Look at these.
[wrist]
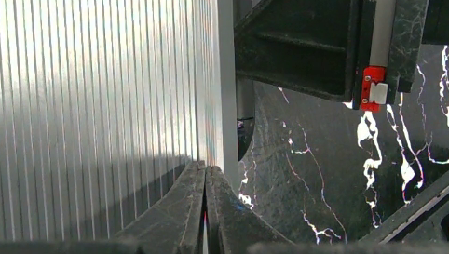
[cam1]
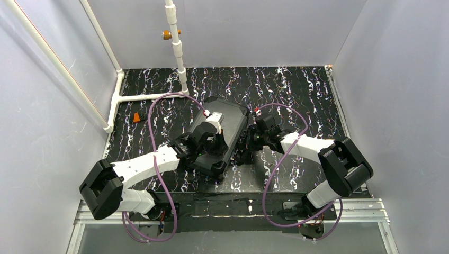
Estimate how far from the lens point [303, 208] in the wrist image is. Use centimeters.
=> Around 29.7 cm
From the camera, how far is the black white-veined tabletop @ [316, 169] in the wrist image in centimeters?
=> Around 30.1 cm
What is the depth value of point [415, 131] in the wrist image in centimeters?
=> Around 34.7 cm
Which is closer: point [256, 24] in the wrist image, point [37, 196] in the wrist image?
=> Point [37, 196] in the wrist image
